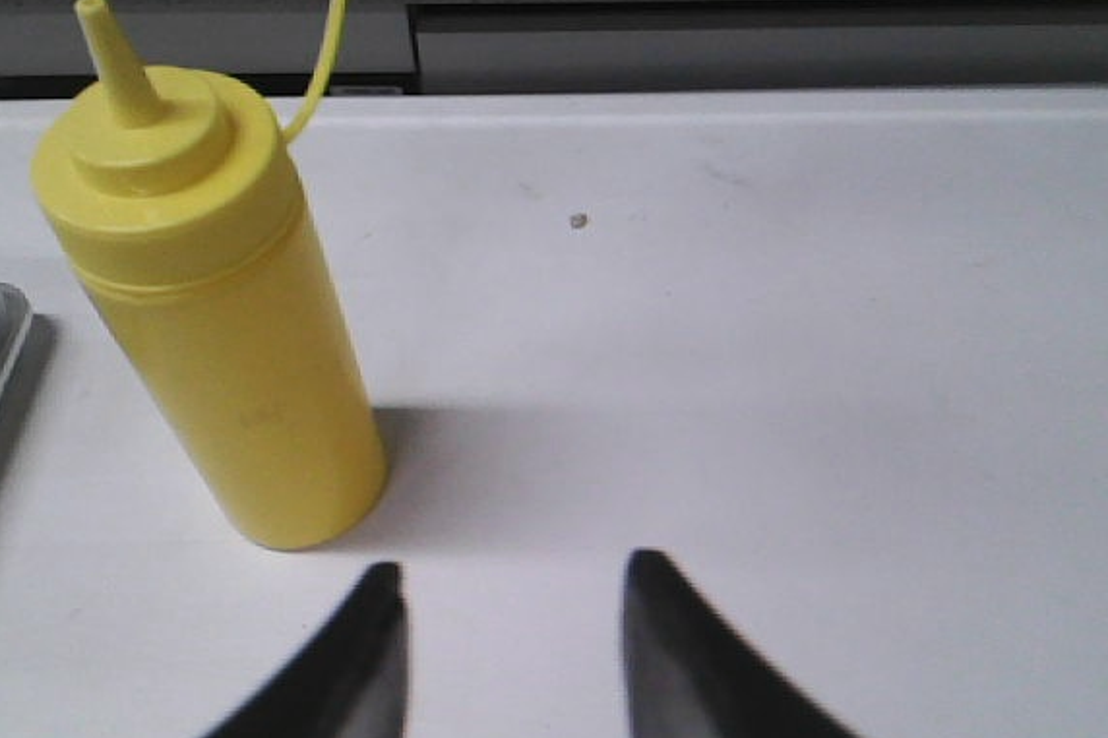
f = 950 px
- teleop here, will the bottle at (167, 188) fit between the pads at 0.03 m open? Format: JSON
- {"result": false}
